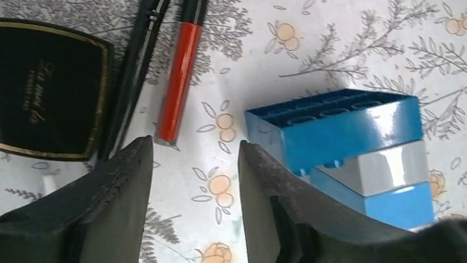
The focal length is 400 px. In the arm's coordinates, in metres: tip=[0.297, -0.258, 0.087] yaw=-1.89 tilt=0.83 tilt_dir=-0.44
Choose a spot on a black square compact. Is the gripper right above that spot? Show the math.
Black square compact: at (39, 82)
Going straight down, the gripper lands at: (176, 130)
Offset right in the image ~ -0.068 m
Offset up in the image ~ 0.025 m
Image right, in the arm's axes = (cos(yaw), sin(yaw)) = (cos(-1.89), sin(-1.89)) = (-0.314, -0.949)
Image up, in the arm's axes = (-sin(yaw), cos(yaw)) = (0.949, -0.314)
Move = offset right * image right + offset up * image up = -0.068 * (-0.314, -0.949) + 0.025 * (0.949, -0.314) = (0.045, 0.057) m
Goal = tip + move = (0.297, -0.258) + (0.045, 0.057) = (0.342, -0.201) m
Length of the move = sqrt(0.045**2 + 0.057**2) = 0.073 m
Lined up (within 0.02 m)? 0.073 >= 0.02, so no
